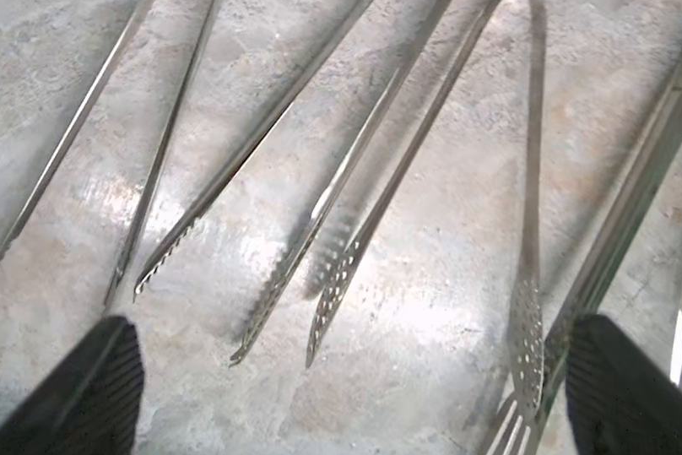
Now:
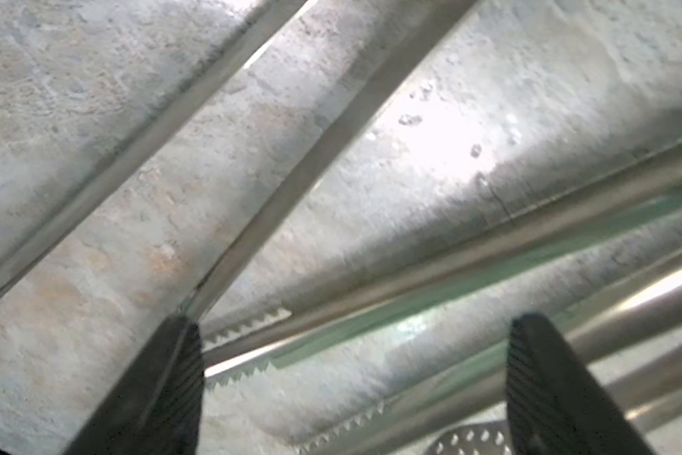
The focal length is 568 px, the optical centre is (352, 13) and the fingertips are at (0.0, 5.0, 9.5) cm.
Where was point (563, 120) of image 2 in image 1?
[311, 6]
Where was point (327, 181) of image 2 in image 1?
[204, 89]
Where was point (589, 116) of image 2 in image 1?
[323, 0]
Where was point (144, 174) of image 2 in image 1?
[98, 122]
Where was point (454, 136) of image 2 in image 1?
[264, 34]
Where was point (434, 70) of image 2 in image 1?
out of view
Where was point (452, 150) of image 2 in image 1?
[265, 44]
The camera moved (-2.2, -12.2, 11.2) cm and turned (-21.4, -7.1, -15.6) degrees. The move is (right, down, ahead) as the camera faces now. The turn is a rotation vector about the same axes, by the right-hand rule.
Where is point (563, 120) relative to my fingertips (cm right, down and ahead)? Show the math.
In image 1: (311, 6)
Lens distortion: small
Corrected for the turn = (311, 6) rotated by (21.4, 7.1, 15.6) degrees = (415, -217)
Parallax in y = -217 - 120 = -337 px
Pixels from centre = -217 - 13 = -230 px
Depth = (focal length · move down - pixels from centre · move ahead) / parallax = (568 · (-12.2) - (-230) · 11.2) / (-337) = (-6929.6 - (-2576)) / (-337) = -4353.6 / (-337) = 12.9 cm
Right of the camera = (x - centre x) · depth / focal length = (563 - 352) · 12.9 / 568 = 4.8 cm
Down from the camera = (y - centre y) · depth / focal length = (120 - 13) · 12.9 / 568 = 2.4 cm
From the fingertips = (right, down, depth) - fingertips = (4.8, 2.4, 12.9) - (0.0, 5.0, 9.5) = (4.8, -2.6, 3.4) cm
If I closed now, would that point be between the fingertips? no
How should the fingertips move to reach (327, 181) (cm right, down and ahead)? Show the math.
In image 1: (204, 89)
Lens distortion: small
Corrected for the turn = (204, 89) rotated by (21.4, 7.1, 15.6) degrees = (288, -157)
Parallax in y = -157 - 181 = -338 px
Pixels from centre = -157 - 13 = -170 px
Depth = (focal length · move down - pixels from centre · move ahead) / parallax = (568 · (-12.2) - (-170) · 11.2) / (-338) = (-6929.6 - (-1904)) / (-338) = -5025.6 / (-338) = 14.9 cm
Right of the camera ≈ -0.6 cm
Down from the camera ≈ 4.1 cm
From the fingertips = (right, down, depth) - fingertips = (-0.6, 4.1, 14.9) - (0.0, 5.0, 9.5) = (-0.6, -0.9, 5.4) cm
If I closed now, would that point be between the fingertips? no
